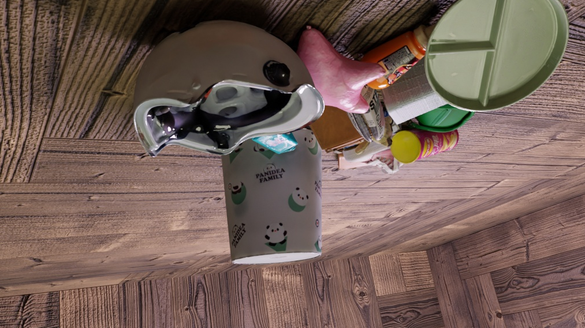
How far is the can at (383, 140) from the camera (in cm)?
115.4
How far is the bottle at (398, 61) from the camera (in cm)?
85.9
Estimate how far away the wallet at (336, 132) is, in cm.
103.4
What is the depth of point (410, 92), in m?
0.912
